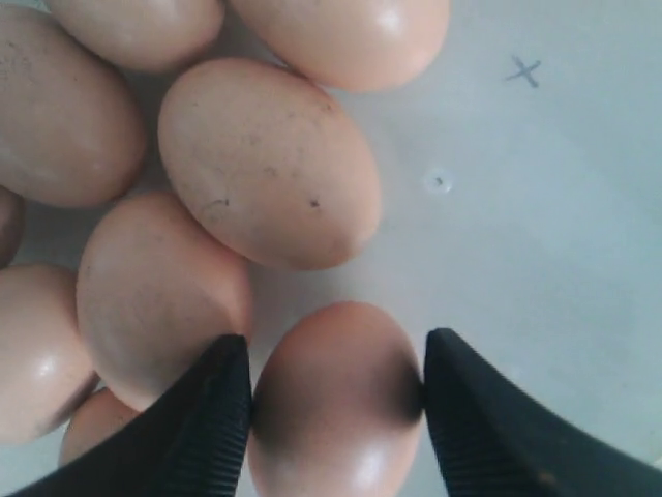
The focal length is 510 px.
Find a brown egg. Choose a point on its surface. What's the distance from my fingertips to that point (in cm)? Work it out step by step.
Where the fingertips would meet: pixel (336, 371), depth ~ 12.0 cm
Brown egg: pixel (267, 161), depth ~ 10.4 cm
Ahead = object depth - fingertip depth = 10.4 - 12.0 = -1.6 cm
Right of the fingertips ~ -1.4 cm
Down from the fingertips ~ -4.7 cm
Straight-line distance = sqrt(ahead**2 + right**2 + down**2) = sqrt((-1.6)**2 + (-1.4)**2 + (-4.7)**2) = 5.2 cm
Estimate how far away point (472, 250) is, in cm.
14.3
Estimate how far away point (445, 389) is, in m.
0.101
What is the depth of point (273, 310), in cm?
15.7
